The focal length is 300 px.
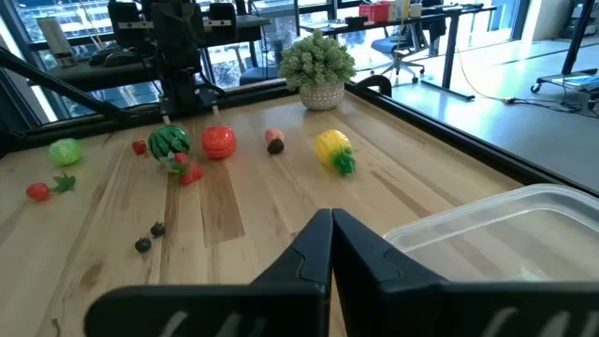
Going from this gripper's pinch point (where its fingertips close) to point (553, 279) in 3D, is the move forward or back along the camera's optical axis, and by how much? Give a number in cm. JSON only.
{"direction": "forward", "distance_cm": 13.7}

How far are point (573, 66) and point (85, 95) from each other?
4.016 meters

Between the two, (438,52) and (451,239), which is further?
(438,52)

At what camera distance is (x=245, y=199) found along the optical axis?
15.04 inches

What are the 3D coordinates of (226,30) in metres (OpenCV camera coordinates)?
(-0.134, -0.248, 0.537)

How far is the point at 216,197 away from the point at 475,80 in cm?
350.2

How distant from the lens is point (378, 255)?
7.1 centimetres

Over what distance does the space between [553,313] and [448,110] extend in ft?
9.650

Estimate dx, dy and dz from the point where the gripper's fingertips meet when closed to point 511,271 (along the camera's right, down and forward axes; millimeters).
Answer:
(168, 68, 147)

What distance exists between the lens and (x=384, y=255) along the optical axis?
7.0 cm

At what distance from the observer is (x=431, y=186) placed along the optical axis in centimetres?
36.8

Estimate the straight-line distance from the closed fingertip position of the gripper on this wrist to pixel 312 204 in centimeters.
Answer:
25.3

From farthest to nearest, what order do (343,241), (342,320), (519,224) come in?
(519,224)
(342,320)
(343,241)

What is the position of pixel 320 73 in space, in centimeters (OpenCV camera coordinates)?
(3.5, -18.5, 58.1)

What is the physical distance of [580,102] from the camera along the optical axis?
2.507 metres

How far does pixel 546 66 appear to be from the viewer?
327.5 centimetres

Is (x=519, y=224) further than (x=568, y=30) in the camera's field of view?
No

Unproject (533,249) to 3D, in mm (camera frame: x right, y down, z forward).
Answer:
(211, 72, 273)

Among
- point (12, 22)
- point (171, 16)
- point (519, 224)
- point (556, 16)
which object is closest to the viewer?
point (519, 224)

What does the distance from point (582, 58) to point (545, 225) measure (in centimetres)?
406.7

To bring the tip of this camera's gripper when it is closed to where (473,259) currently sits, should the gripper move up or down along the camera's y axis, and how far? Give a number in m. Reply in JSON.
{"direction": "down", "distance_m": 0.062}

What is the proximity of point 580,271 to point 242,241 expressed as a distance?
11.86 inches

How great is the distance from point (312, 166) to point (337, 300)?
0.220 metres

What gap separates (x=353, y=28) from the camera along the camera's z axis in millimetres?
2085

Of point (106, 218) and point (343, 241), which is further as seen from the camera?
point (106, 218)

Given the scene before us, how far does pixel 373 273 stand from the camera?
2.45 inches

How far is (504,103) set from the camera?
2.663 m
